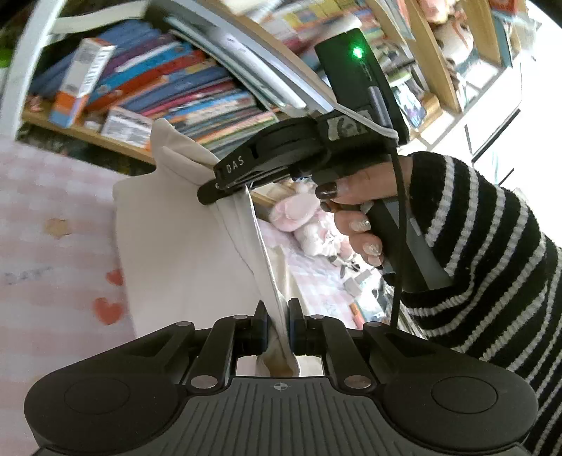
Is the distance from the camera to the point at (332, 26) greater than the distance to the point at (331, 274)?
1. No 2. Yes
1. No
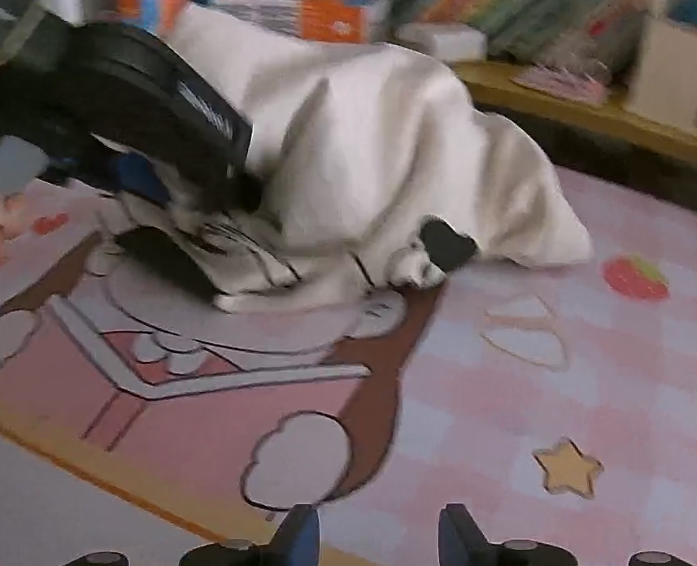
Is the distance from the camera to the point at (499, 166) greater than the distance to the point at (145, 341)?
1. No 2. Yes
2. Yes
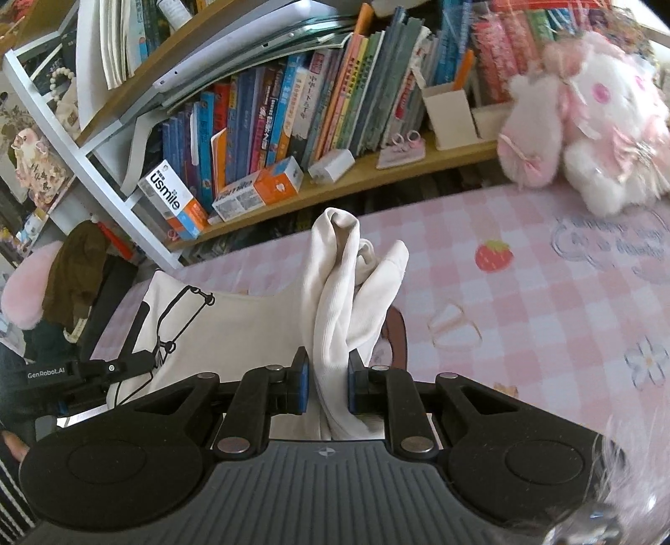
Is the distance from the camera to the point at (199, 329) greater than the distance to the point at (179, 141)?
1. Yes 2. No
2. No
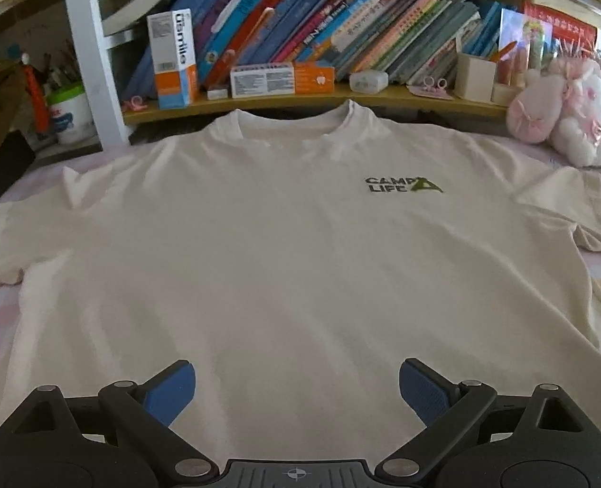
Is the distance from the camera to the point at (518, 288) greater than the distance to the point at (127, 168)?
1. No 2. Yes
1. No
